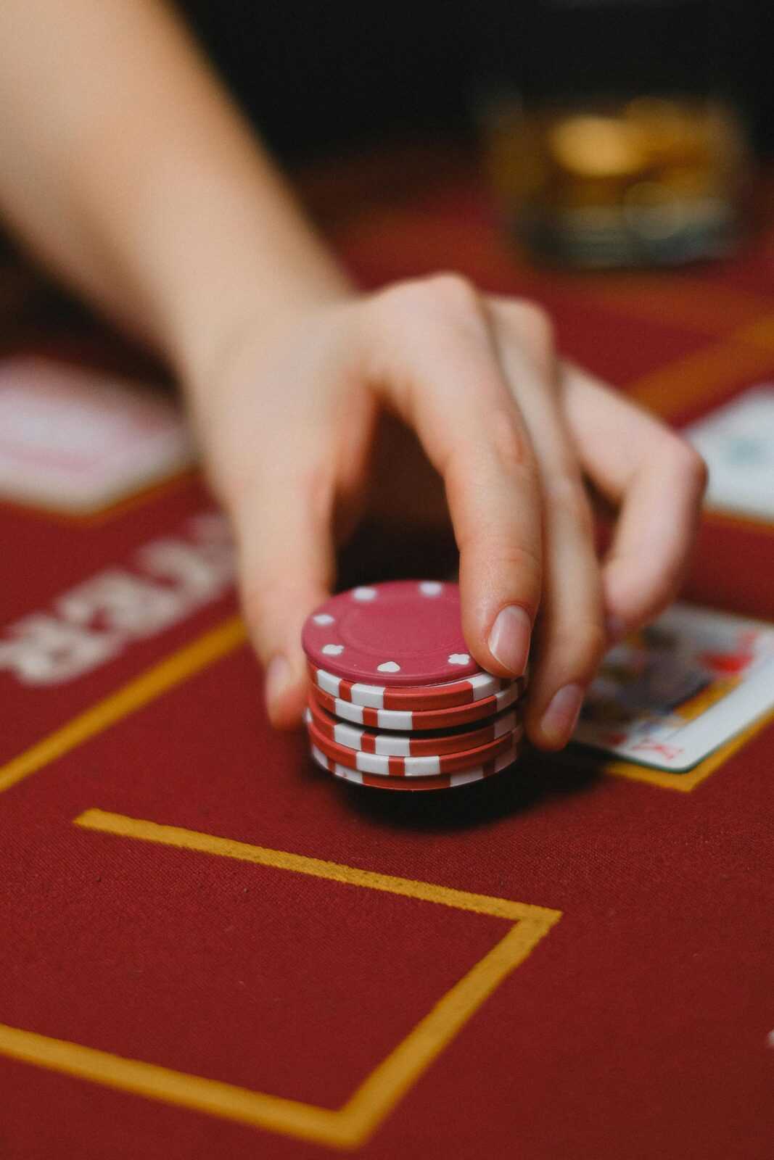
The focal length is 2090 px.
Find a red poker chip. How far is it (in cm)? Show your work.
Pixel: (411, 763)
Edge pixels: (313, 745), (504, 752)
Apparent span = √((504 - 313)² + (752 - 745)²) = 191 px
True span ≈ 3.4 cm
Distance = focal length · true span / apparent span = 2090 · 3.4 / 191 = 37.2 cm
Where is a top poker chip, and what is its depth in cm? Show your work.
Pixel: (390, 634)
Edge pixels: (302, 636), (462, 636)
Apparent span = 462 - 302 = 160 px
True span ≈ 3.0 cm
Distance = focal length · true span / apparent span = 2090 · 3.0 / 160 = 39.2 cm
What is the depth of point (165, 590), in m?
0.481
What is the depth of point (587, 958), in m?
0.347
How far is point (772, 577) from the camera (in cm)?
47.6
